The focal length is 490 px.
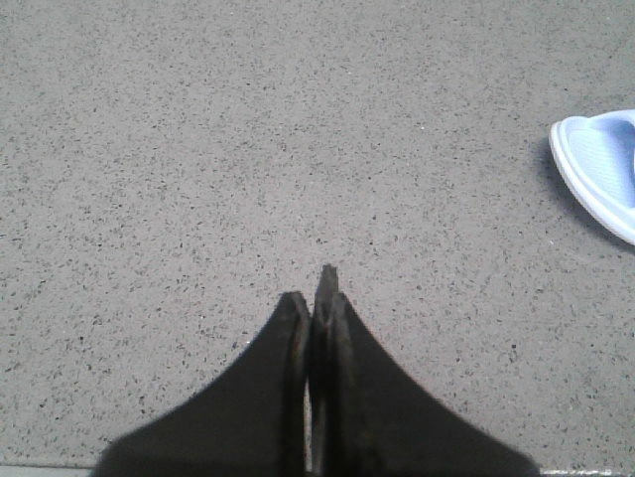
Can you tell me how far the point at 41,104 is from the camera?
366 millimetres

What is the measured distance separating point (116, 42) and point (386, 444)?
42.5 cm

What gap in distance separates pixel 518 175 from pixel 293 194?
0.158m

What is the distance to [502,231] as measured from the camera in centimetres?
31.6

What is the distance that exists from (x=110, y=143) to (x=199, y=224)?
97 mm

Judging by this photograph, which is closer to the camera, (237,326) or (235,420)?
(235,420)

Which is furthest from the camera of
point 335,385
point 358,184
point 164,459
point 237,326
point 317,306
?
point 358,184

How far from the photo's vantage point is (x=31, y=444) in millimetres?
240

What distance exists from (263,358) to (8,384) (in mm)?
235

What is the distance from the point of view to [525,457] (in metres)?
0.060

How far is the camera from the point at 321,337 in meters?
0.112

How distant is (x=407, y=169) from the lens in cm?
34.1

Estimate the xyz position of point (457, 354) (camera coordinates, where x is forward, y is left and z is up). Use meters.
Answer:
(0.270, -0.077, -0.076)

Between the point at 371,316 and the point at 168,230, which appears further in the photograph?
the point at 168,230

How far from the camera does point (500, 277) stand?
298 millimetres

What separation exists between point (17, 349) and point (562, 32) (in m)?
0.472

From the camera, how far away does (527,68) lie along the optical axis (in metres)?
0.403

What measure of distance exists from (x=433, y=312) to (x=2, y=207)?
27.9 centimetres

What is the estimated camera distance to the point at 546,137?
36.2 centimetres

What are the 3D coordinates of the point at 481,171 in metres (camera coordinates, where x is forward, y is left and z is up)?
(0.342, -0.115, 0.031)

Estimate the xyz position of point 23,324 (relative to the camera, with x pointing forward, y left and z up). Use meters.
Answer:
(0.273, 0.164, -0.060)

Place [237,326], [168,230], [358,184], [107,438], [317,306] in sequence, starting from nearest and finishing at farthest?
[317,306] → [107,438] → [237,326] → [168,230] → [358,184]

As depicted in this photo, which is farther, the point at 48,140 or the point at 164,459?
the point at 48,140
